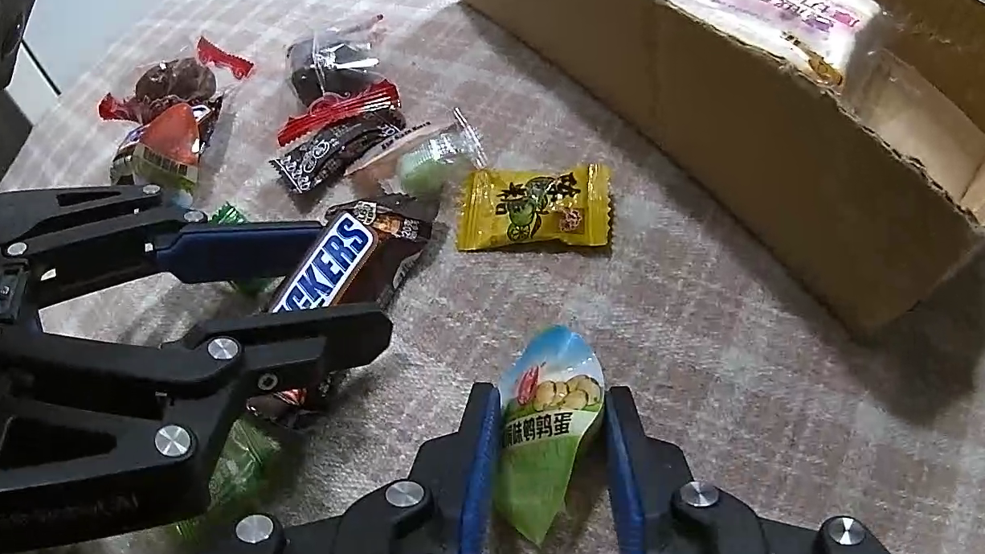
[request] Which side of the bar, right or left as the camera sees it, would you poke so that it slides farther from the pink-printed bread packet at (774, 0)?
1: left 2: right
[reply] 2
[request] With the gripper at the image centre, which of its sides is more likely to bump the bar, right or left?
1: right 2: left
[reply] 2
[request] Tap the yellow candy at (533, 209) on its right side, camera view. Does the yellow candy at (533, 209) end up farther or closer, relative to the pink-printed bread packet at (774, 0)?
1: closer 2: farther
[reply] 2
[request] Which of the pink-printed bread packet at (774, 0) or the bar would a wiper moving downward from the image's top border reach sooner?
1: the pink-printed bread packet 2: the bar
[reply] 1
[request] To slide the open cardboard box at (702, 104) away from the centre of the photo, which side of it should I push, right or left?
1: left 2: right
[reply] 1
